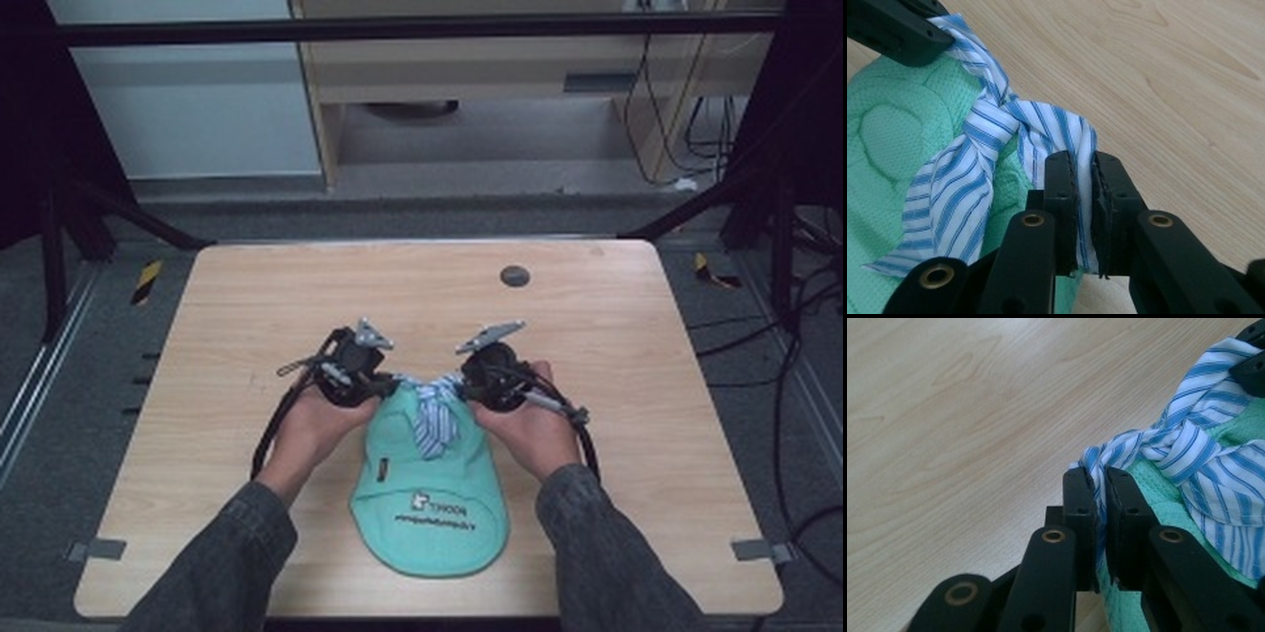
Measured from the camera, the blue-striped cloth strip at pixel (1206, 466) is 121 mm away.
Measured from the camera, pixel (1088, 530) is 76 mm away.
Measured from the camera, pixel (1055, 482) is 164 mm away.
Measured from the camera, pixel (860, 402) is 188 mm away.
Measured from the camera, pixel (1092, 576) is 79 mm away.
